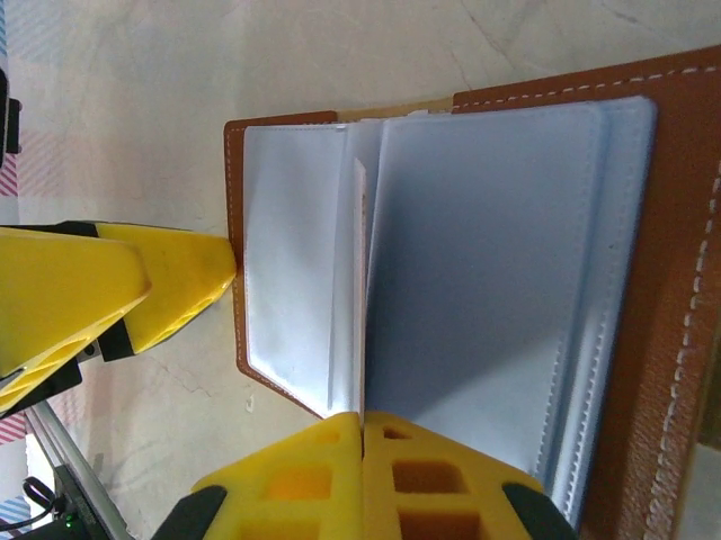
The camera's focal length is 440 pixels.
Operator: How much deeper does the surface at (152,470) sit in the image than the surface at (623,185)?
(1) 0.21 m
(2) 0.37 m
Robot: 1
Operator: How far is the surface at (69,460) located from the surface at (623,185)?
(1) 0.83 m
(2) 0.36 m
(3) 0.55 m
Robot: 3
Operator: What's the distance to the surface at (156,115) from the camera position?
(1) 0.24 m
(2) 0.41 m
(3) 0.14 m
Robot: 1
Operator: Give the depth of the surface at (132,397) relative to the camera.
(1) 0.08 m
(2) 0.16 m
(3) 0.04 m
(4) 0.30 m
Robot: 4
Operator: What distance separates the surface at (87,467) from the camera?
(1) 0.41 m
(2) 0.19 m
Robot: 1
